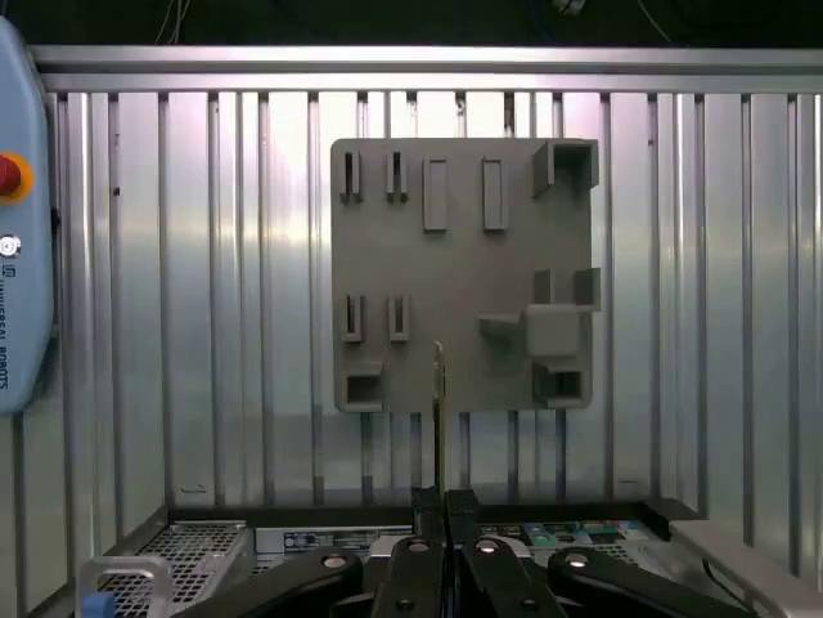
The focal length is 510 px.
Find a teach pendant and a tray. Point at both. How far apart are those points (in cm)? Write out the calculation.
Teach pendant: at (19, 232), depth ≈ 36.9 cm
Tray: at (463, 219), depth ≈ 40.5 cm
Offset across the image ≈ 32.9 cm
Depth offset = 40.5 − 36.9 = 3.6 cm
Distance = √(offset across the image² + depth offset²) = √(32.9² + 3.6²) = 33.1 cm
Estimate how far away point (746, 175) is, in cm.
42.1
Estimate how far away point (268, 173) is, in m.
0.409
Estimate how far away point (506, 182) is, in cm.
39.5
